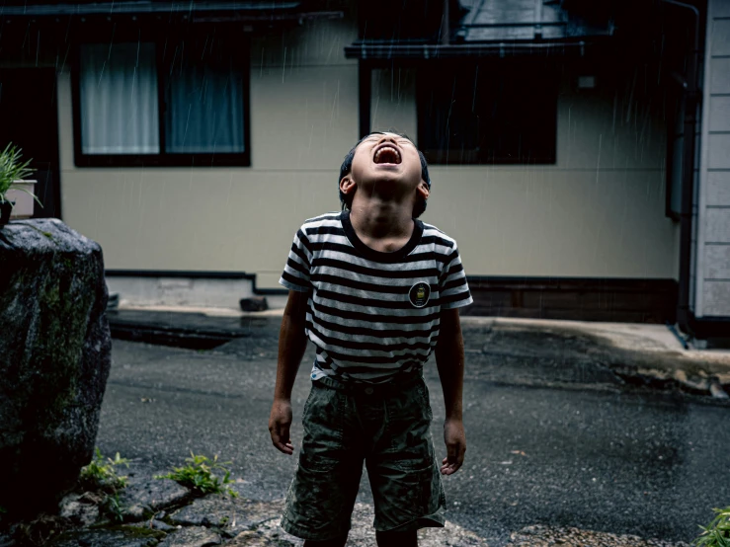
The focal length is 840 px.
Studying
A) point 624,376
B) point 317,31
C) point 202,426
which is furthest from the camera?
point 317,31

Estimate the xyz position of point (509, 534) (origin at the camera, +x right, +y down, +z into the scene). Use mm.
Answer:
(680, 1231, 3947)

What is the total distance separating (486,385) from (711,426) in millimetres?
1833

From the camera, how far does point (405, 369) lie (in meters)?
2.61

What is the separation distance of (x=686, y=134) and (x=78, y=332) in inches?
273

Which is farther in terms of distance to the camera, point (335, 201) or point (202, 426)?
point (335, 201)

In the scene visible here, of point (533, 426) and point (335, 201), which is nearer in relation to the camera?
point (533, 426)

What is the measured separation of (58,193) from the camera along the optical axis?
11250 mm

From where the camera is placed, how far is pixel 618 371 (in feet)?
24.7

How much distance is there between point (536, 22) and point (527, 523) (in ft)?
23.8

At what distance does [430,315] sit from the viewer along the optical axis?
2.59 metres

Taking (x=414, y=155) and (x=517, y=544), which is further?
(x=517, y=544)

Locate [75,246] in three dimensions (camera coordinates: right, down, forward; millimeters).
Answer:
(-1268, -119, 3668)

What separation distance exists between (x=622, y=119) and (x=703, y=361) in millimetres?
3481

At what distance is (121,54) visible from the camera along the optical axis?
11.2 meters

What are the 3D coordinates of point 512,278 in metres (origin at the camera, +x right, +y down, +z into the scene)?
(1.81, 0.07, 10.30)

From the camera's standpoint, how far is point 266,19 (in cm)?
973

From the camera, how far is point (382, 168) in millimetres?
2535

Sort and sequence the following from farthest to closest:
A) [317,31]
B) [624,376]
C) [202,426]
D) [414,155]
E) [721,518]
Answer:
1. [317,31]
2. [624,376]
3. [202,426]
4. [721,518]
5. [414,155]

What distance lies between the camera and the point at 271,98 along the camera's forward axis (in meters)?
10.6

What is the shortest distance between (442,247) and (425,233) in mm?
68

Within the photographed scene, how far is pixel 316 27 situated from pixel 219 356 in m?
4.57

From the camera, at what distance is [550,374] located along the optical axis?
7422 millimetres
